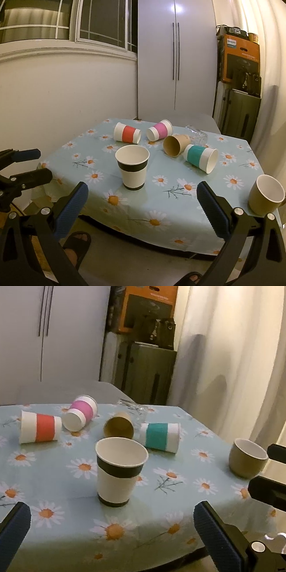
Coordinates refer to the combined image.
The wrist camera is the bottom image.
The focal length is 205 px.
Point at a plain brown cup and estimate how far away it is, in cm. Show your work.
Pixel: (119, 425)
Edges: (104, 424), (133, 425)
Apparent size = √((133 − 104)² + (425 − 424)²) = 29 px
Actual size ≈ 6.4 cm
Depth = focal length × actual size ÷ apparent size = 205 × 6.4 ÷ 29 = 45.2 cm
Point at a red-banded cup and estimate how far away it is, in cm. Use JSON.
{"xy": [40, 432], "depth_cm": 40.8}
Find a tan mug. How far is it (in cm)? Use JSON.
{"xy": [247, 457], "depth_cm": 38.4}
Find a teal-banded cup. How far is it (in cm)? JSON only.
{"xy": [160, 438], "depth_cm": 44.5}
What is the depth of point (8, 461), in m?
0.36
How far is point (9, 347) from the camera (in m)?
1.31
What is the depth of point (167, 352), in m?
1.22
